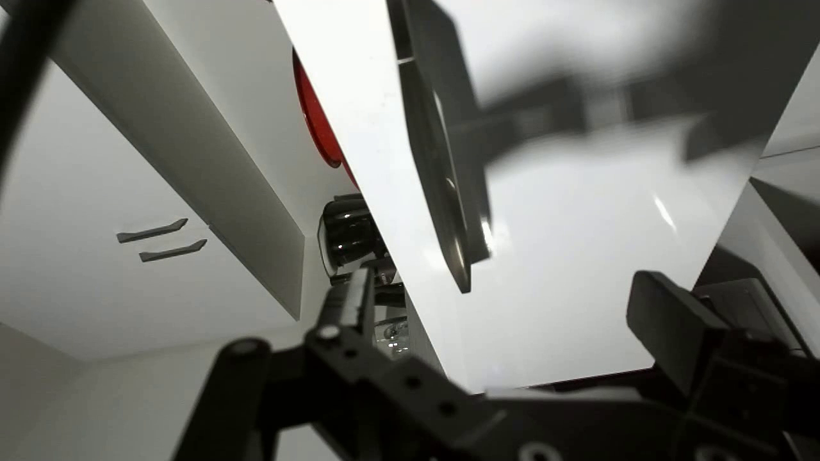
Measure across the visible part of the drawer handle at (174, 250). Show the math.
Real size: about 15.6 cm
Edge pixels: (140, 258), (204, 244)
Size in the image = sqrt((204 - 140)^2 + (258 - 244)^2) = 66 px
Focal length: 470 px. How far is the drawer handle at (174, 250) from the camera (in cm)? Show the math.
Depth = focal length * real size / size in the image = 470 * 15.6 / 66 = 111.1 cm
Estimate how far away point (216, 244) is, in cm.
109.3
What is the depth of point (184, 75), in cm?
100.9
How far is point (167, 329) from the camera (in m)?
1.398
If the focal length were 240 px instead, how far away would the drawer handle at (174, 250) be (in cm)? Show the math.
Depth = focal length * real size / size in the image = 240 * 15.6 / 66 = 56.7 cm
